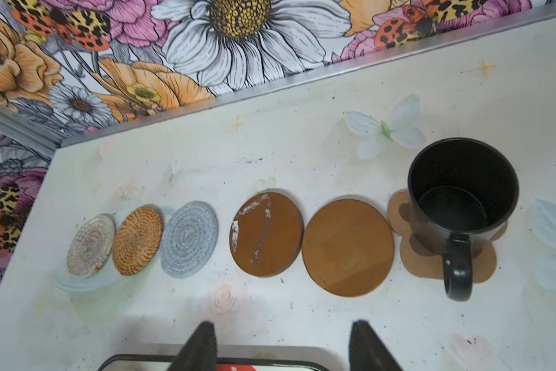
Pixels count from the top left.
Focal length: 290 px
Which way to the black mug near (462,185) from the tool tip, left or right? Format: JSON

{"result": "right"}

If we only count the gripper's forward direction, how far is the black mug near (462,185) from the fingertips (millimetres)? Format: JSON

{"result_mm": 214}

